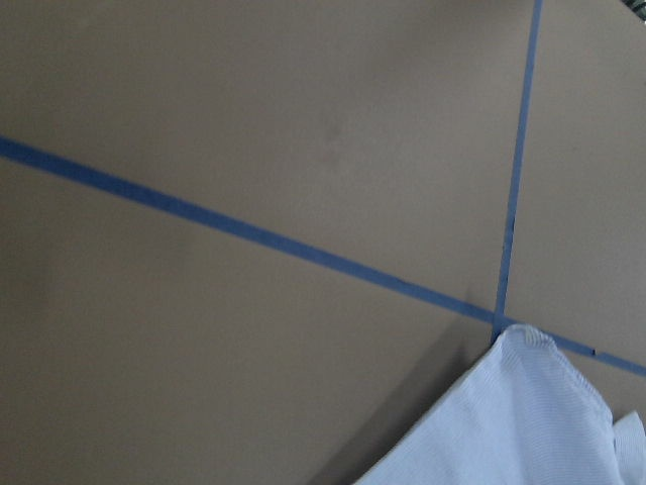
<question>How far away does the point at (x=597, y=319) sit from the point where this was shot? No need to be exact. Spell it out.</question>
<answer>Forty-one centimetres.</answer>
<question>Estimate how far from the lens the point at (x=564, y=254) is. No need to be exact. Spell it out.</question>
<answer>Forty centimetres.</answer>
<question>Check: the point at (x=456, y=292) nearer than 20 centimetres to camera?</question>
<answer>Nope.</answer>
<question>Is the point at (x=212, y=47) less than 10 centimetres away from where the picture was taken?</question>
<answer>Nope.</answer>
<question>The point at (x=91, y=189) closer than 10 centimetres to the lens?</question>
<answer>Nope.</answer>
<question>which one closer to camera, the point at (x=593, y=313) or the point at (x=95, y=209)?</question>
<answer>The point at (x=95, y=209).</answer>
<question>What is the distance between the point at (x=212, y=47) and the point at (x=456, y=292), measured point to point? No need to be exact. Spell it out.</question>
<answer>Twenty-three centimetres.</answer>
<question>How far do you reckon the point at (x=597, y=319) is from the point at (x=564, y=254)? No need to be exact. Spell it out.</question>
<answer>Seven centimetres.</answer>
